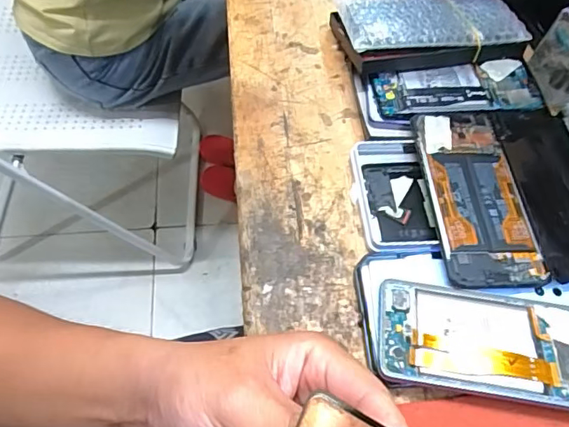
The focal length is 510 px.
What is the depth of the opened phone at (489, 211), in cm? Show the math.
Edge pixels: (457, 114), (503, 288)
True span across the view ≈ 14.4 cm
Span in pixels = √((503 - 457)² + (288 - 114)²) = 180 px
Distance = focal length · true span / span in pixels = 510 · 14.4 / 180 = 40.8 cm
